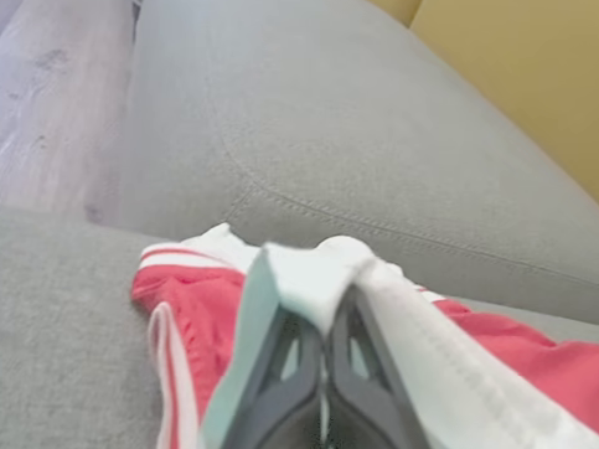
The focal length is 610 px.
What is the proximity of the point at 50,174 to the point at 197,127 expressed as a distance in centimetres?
51.5

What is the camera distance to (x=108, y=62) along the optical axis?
1.429m

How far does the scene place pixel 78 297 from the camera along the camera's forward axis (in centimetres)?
22.0

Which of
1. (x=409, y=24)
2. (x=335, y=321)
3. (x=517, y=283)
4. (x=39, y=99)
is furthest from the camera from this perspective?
(x=409, y=24)

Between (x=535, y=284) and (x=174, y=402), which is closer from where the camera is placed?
(x=174, y=402)

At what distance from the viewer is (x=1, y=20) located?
1383mm

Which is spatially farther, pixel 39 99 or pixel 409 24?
pixel 409 24

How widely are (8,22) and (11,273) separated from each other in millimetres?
1368

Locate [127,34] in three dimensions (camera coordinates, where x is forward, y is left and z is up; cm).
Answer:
(165.0, 45.9, 50.7)

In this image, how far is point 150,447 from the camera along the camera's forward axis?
17.0 centimetres

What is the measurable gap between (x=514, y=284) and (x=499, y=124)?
0.371 meters

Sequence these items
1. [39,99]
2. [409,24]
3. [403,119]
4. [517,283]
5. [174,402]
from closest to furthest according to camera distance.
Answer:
1. [174,402]
2. [517,283]
3. [403,119]
4. [39,99]
5. [409,24]

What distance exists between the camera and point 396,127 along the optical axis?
1.977 feet

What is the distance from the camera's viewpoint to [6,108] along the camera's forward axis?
1067mm

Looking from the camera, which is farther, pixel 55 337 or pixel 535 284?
pixel 535 284

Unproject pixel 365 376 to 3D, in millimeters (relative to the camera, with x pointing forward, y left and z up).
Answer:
(84, -9, -21)

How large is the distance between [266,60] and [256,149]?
0.197 m

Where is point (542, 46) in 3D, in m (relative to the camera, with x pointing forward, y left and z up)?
(1.026, -0.413, 0.303)

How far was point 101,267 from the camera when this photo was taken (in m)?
0.244

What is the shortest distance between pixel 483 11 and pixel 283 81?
787 millimetres

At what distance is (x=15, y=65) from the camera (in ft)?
4.013

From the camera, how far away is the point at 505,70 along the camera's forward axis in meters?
1.100

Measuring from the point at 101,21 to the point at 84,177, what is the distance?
82.5 centimetres
